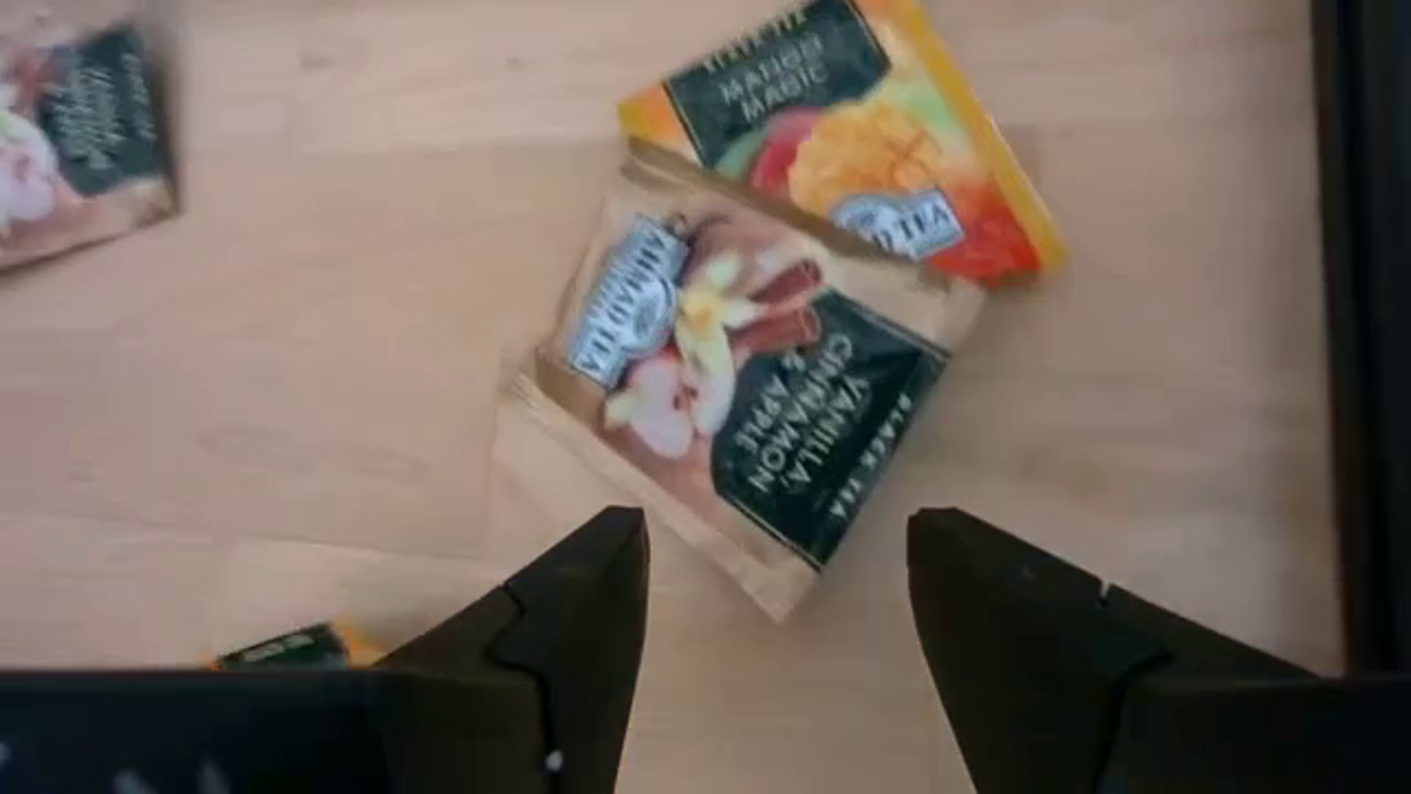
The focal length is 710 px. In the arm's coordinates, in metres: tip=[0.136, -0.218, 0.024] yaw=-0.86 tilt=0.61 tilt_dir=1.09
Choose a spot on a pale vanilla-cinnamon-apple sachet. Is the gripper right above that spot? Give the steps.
Pale vanilla-cinnamon-apple sachet: at (739, 409)
Going straight down, the gripper lands at: (787, 526)
Gap right in the picture ≈ -0.008 m
Gap up in the picture ≈ 0.020 m
Picture right, in the arm's axes = (cos(yaw), sin(yaw)) = (cos(-0.86), sin(-0.86)) = (0.652, -0.758)
Picture up, in the arm's axes = (-sin(yaw), cos(yaw)) = (0.758, 0.652)
Move = gap right × picture right + gap up × picture up = -0.008 × (0.652, -0.758) + 0.020 × (0.758, 0.652) = (0.010, 0.019) m
Goal = tip + move = (0.136, -0.218) + (0.010, 0.019) = (0.146, -0.199) m
Length of the move = √(0.010² + 0.019²) = 0.021 m
Lined up (within 0.02 m)? 0.021 ≥ 0.02, so no
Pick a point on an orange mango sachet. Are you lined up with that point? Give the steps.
Orange mango sachet: at (849, 133)
Going straight down, the gripper lands at: (787, 526)
Gap right in the picture ≈ 0.012 m
Gap up in the picture ≈ 0.073 m
Picture right, in the arm's axes = (cos(yaw), sin(yaw)) = (cos(-0.86), sin(-0.86)) = (0.652, -0.758)
Picture up, in the arm's axes = (-sin(yaw), cos(yaw)) = (0.758, 0.652)
Move = gap right × picture right + gap up × picture up = 0.012 × (0.652, -0.758) + 0.073 × (0.758, 0.652) = (0.063, 0.038) m
Goal = tip + move = (0.136, -0.218) + (0.063, 0.038) = (0.199, -0.180) m
Length of the move = √(0.063² + 0.038²) = 0.074 m
Lined up (within 0.02 m)? 0.074 ≥ 0.02, so no
